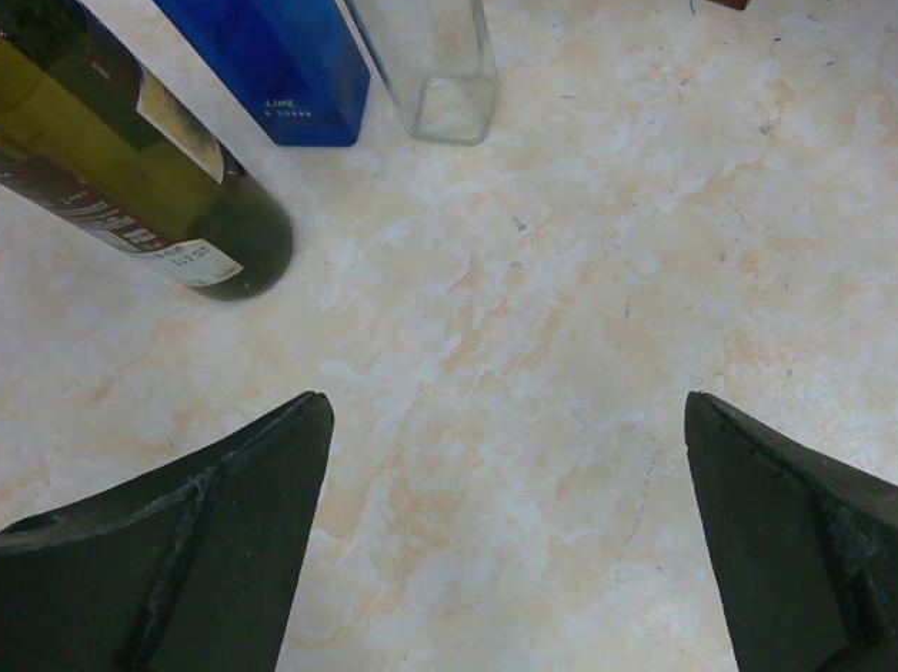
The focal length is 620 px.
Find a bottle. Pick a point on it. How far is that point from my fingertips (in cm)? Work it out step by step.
Where the fingertips would meet: at (505, 410), depth ≈ 14.9 cm
Bottle: at (22, 90), depth ≈ 21.0 cm
Forward = object depth - fingertip depth = 21.0 - 14.9 = 6.1 cm
Right of the fingertips ≈ -16.6 cm
Down from the fingertips ≈ -10.2 cm
Total distance = √(forward² + right² + down²) = √(6.1² + (-16.6)² + (-10.2)²) = 20.4 cm
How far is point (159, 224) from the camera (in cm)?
27.9
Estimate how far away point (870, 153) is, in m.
0.347
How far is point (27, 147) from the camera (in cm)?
22.1
